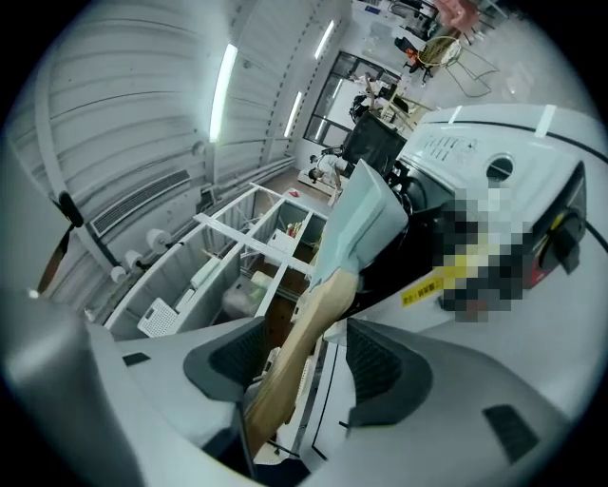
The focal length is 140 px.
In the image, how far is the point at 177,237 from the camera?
151.0 centimetres

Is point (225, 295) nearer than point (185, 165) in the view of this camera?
Yes

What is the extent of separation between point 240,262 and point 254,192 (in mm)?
1018

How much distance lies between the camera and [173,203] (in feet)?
4.326

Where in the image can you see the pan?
[366,220]

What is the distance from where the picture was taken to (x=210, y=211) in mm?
1976

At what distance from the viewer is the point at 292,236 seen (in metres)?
1.535

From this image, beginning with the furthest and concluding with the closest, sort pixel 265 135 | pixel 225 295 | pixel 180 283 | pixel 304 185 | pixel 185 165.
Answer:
pixel 304 185 > pixel 265 135 > pixel 185 165 > pixel 180 283 > pixel 225 295

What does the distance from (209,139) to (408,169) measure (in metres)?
2.051

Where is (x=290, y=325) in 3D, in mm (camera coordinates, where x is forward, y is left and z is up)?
(1433, 157, -832)

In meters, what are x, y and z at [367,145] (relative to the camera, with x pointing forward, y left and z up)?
(1.055, -0.549, 0.910)

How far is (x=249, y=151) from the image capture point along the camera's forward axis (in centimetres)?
266.4

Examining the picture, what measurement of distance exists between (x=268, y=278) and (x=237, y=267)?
1.120 feet

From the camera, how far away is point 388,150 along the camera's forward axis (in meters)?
1.070

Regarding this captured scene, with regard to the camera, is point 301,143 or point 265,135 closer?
point 265,135

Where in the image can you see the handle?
(318,309)

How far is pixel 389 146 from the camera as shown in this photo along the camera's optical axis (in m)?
1.042

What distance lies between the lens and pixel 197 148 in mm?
1192

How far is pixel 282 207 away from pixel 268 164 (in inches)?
83.54
